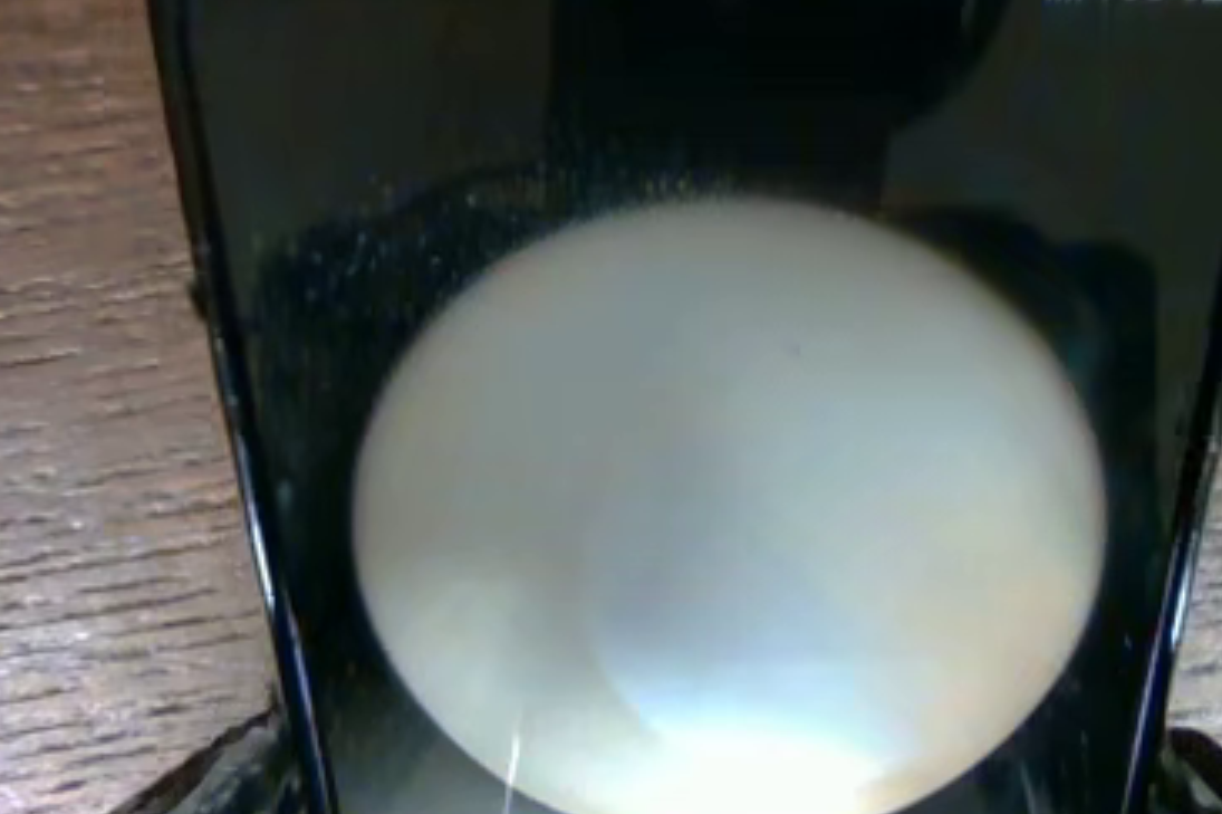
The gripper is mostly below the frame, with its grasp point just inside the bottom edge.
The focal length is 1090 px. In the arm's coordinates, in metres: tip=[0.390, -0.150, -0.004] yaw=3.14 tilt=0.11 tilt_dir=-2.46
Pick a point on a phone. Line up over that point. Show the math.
Phone: at (497, 48)
Where the gripper would land: (738, 782)
Offset right in the image ≈ -0.016 m
Offset up in the image ≈ 0.062 m
Image right, in the arm's axes = (cos(yaw), sin(yaw)) = (cos(3.14), sin(3.14)) = (-1.000, 0.002)
Image up, in the arm's axes = (-sin(yaw), cos(yaw)) = (-0.002, -1.000)
Move = offset right × image right + offset up × image up = -0.016 × (-1.000, 0.002) + 0.062 × (-0.002, -1.000) = (0.016, -0.062) m
Target = tip + move = (0.390, -0.150) + (0.016, -0.062) = (0.406, -0.212) m
Length of the move = √(0.016² + (-0.062)²) = 0.064 m
Lined up to begin with (within 0.02 m)? 0.064 ≥ 0.02, so no
